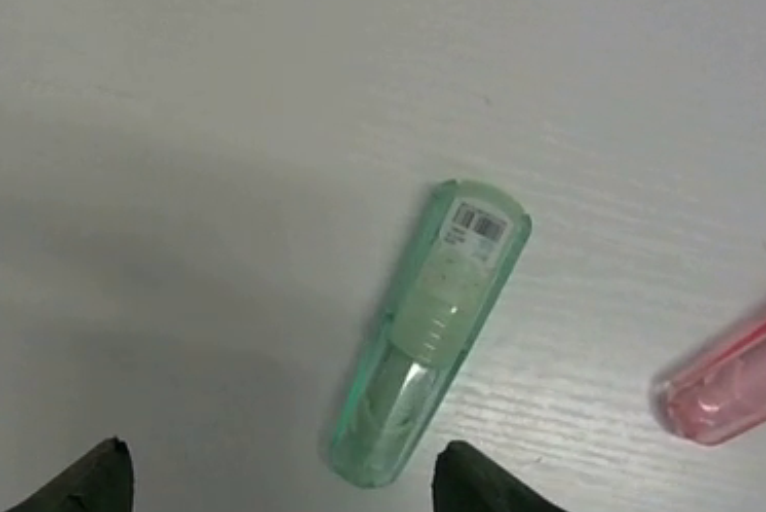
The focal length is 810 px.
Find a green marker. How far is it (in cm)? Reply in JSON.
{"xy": [458, 262], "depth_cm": 21.0}
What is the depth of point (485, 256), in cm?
20.9
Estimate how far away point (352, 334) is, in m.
0.22
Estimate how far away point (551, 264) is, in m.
0.22
